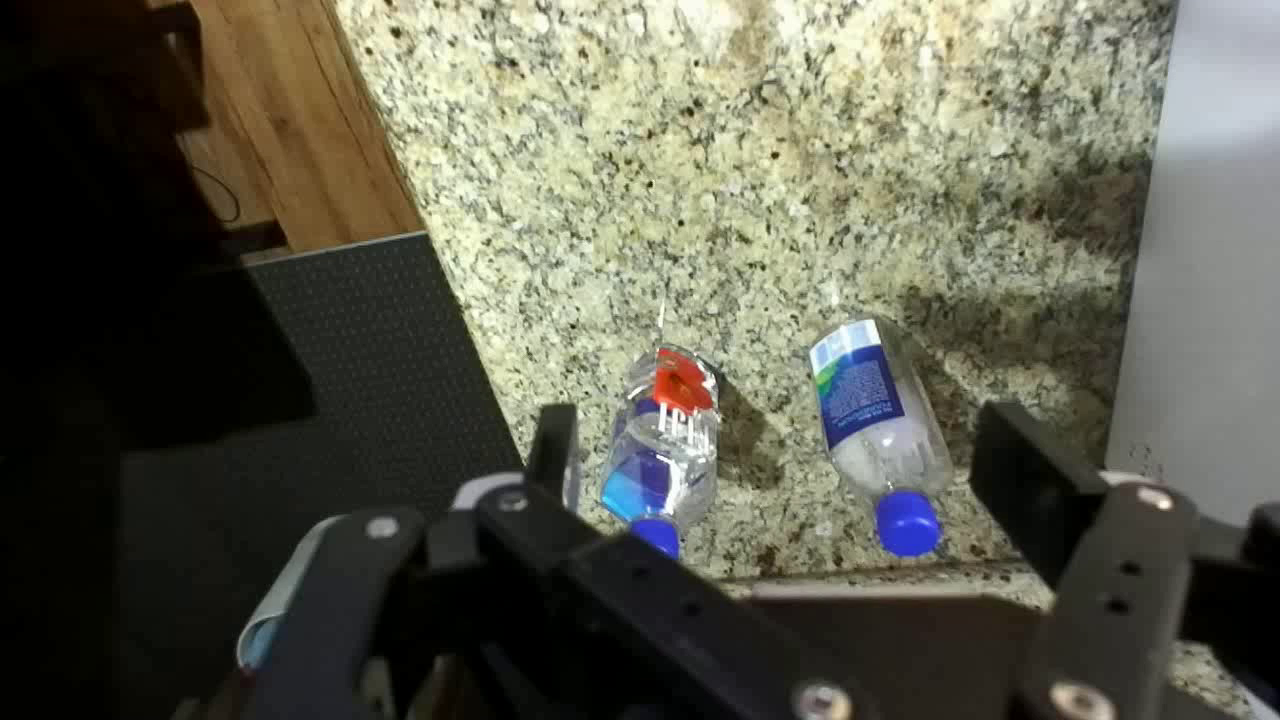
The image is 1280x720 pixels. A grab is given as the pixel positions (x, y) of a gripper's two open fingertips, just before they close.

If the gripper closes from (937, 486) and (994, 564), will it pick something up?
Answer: No

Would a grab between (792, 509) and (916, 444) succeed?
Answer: No

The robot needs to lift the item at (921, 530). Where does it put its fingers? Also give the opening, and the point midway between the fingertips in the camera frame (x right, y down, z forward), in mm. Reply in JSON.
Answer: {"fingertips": [[838, 525], [966, 461]], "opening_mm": 79, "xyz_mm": [140, 73, 403]}

